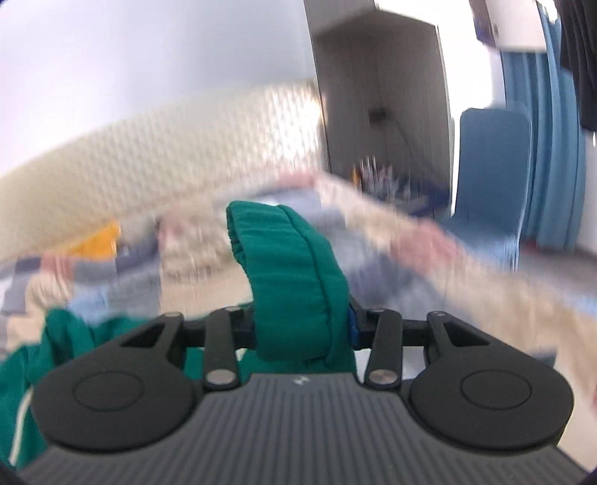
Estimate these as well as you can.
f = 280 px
Guess how far point <183, 393> is from the lens. [mm] Leave out the unit.
Answer:
47
Guess how far point <360, 331> is from the lens. [mm] Leave out the unit.
Answer:
91
Guess how far point <388, 159> is from the lens. [mm] Leave out the unit.
Answer:
1502
Guess how far point <421, 43> is from the lens. [mm] Leave out the unit.
Answer:
1000
Guess how far point <306, 178> is from the lens. [mm] Leave out the unit.
Answer:
955
Guess how far point <459, 391> is from the lens. [mm] Leave out the unit.
Answer:
45
